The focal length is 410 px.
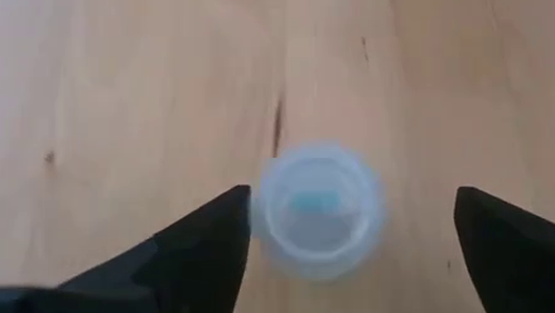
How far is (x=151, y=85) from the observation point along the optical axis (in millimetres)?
175

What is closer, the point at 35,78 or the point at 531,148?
the point at 531,148

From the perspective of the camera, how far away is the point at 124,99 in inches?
6.83

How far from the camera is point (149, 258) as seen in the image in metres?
0.071

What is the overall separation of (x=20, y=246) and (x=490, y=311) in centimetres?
15.6

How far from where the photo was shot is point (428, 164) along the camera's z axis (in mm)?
157

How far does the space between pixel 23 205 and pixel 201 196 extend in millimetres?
66

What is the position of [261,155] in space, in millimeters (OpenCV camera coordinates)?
(-6, 0, 163)

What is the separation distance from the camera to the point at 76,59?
180 millimetres

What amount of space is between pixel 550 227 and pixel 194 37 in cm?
15.2

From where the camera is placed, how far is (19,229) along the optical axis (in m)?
0.160

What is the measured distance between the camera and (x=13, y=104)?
176 mm

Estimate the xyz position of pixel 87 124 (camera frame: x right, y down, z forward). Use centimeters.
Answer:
(-7.5, -1.3, 17.1)

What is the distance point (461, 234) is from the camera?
0.340ft

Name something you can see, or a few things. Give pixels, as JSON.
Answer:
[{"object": "pale blue bottle", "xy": [318, 210]}]

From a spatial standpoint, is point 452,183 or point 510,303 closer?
point 510,303

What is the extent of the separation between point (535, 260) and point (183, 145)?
12.8 centimetres
